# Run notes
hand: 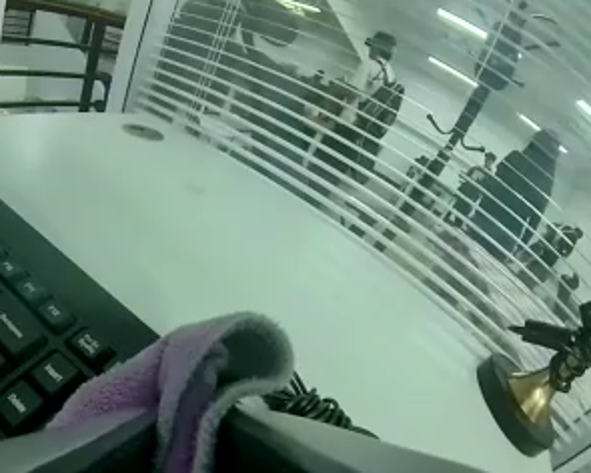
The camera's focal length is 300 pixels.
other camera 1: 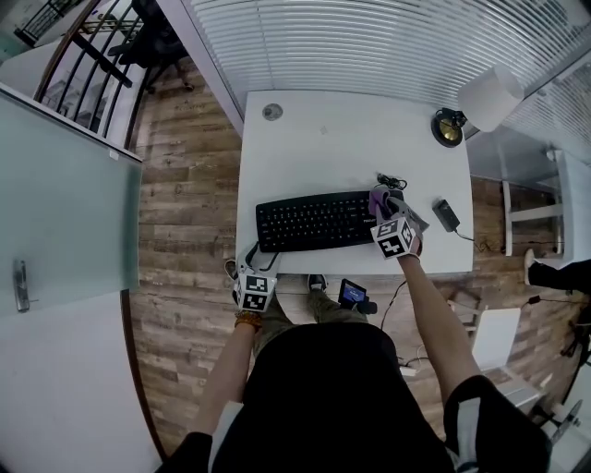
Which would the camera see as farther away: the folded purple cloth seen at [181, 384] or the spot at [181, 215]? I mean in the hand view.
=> spot at [181, 215]
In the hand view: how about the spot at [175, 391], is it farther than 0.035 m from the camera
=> yes
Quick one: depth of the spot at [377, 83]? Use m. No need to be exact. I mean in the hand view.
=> 0.41
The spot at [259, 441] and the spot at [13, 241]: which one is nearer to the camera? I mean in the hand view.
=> spot at [259, 441]
